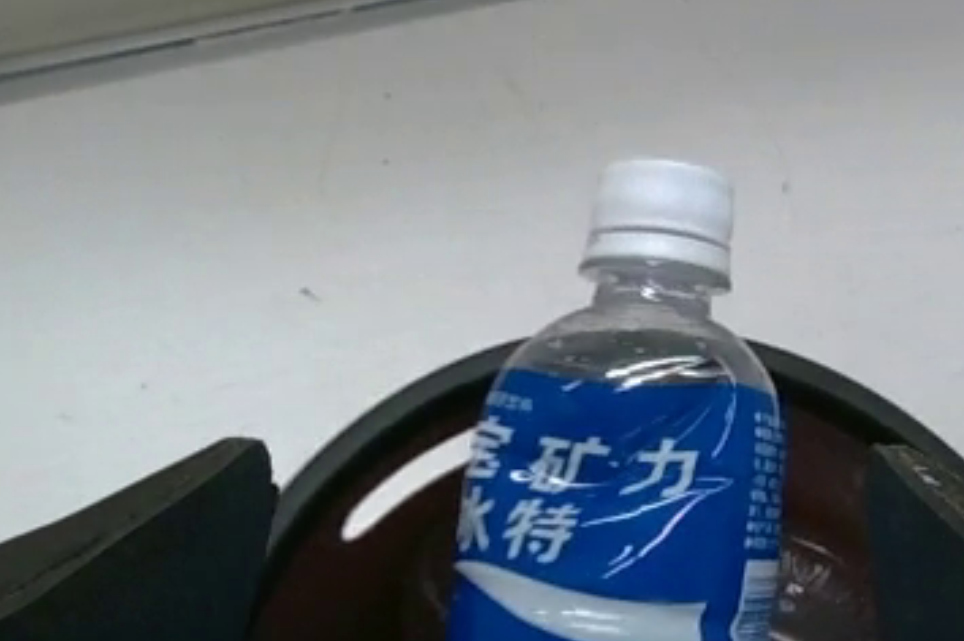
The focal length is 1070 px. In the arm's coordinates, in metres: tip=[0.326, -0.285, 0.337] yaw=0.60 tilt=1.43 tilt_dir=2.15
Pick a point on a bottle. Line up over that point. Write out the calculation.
Bottle: pixel (623, 482)
Going straight down, the gripper lands at: (535, 584)
Gap right in the picture ≈ 0.015 m
Gap up in the picture ≈ 0.016 m
Picture right, in the arm's axes = (cos(yaw), sin(yaw)) = (cos(0.60), sin(0.60)) = (0.825, 0.565)
Picture up, in the arm's axes = (-sin(yaw), cos(yaw)) = (-0.565, 0.825)
Move = gap right × picture right + gap up × picture up = 0.015 × (0.825, 0.565) + 0.016 × (-0.565, 0.825) = (0.003, 0.022) m
Goal = tip + move = (0.326, -0.285) + (0.003, 0.022) = (0.329, -0.263) m
Distance to move = √(0.003² + 0.022²) = 0.022 m
Already lined up (within 0.02 m)? 0.022 ≥ 0.02, so no
